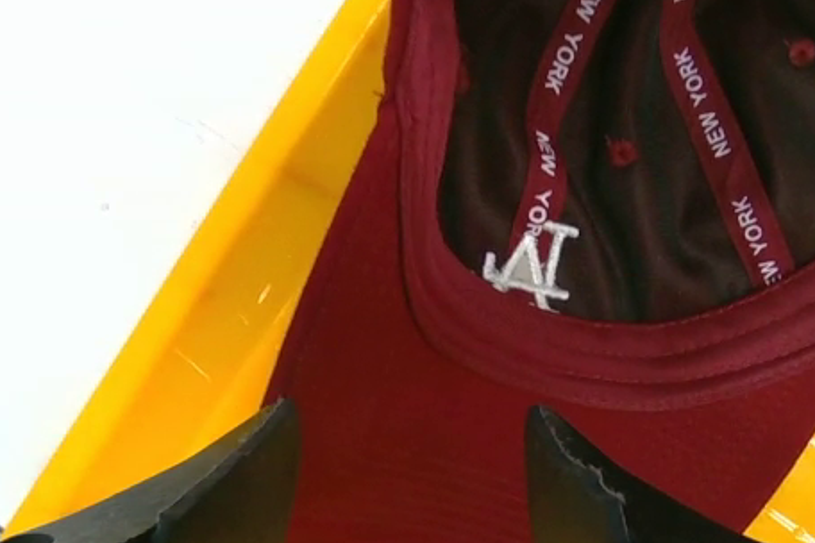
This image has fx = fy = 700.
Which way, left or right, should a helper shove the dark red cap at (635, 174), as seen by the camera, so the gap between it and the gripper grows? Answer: right
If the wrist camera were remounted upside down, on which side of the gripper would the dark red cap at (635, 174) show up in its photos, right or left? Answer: left
